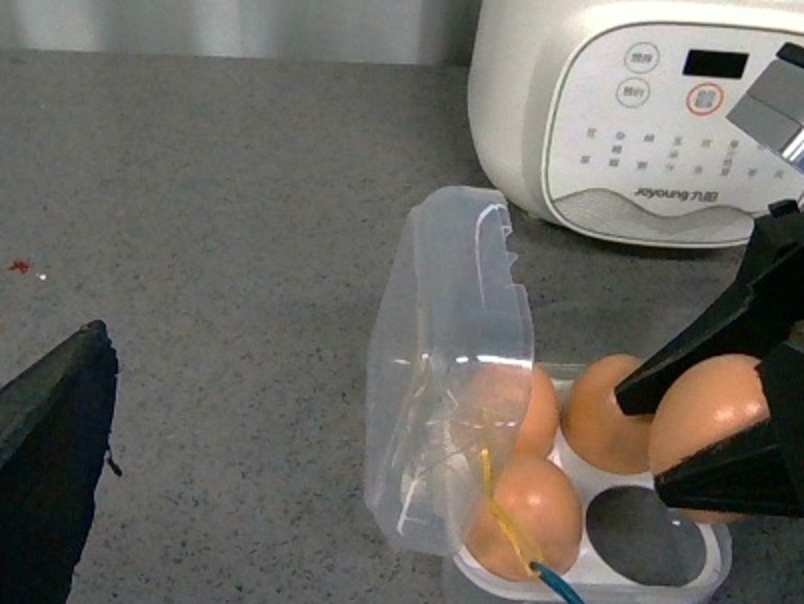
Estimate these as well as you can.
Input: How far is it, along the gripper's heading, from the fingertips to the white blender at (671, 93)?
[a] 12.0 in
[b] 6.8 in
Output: a
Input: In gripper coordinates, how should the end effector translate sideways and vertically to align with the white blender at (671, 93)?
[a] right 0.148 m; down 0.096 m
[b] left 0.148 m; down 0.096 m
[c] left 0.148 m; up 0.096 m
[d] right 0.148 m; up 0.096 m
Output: a
